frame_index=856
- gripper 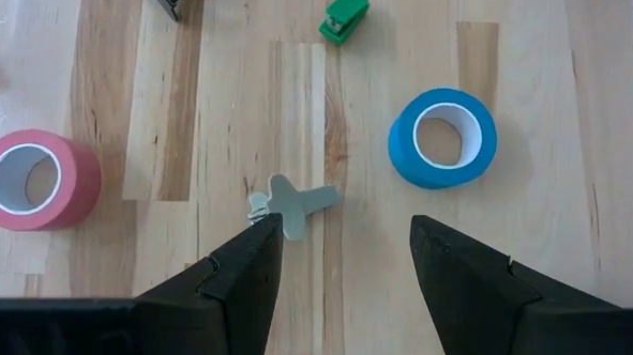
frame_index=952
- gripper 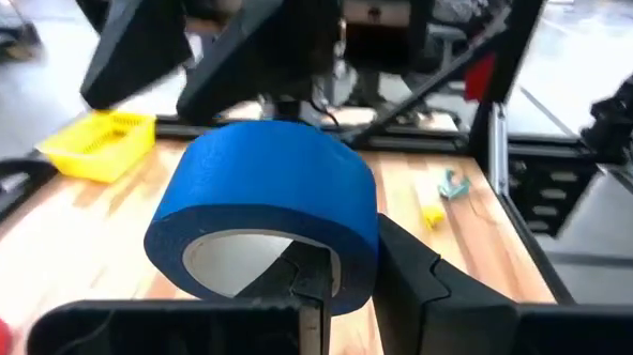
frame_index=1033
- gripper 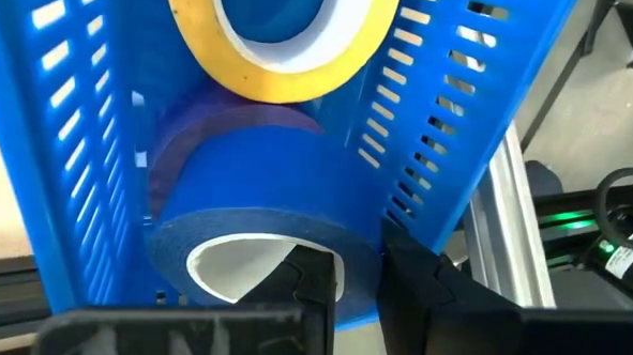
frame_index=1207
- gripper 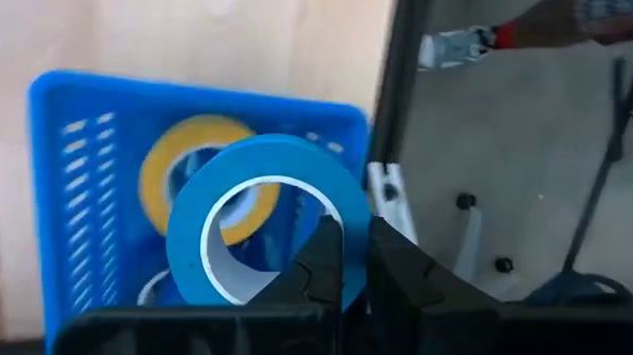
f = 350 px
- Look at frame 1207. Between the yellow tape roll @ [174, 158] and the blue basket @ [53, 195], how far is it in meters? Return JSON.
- {"result_m": 0.048}
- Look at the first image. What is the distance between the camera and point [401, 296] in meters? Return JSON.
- {"result_m": 0.222}
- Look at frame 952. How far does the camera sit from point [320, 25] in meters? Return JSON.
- {"result_m": 0.146}
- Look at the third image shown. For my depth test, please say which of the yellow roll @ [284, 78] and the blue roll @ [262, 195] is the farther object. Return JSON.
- {"result": "yellow roll"}
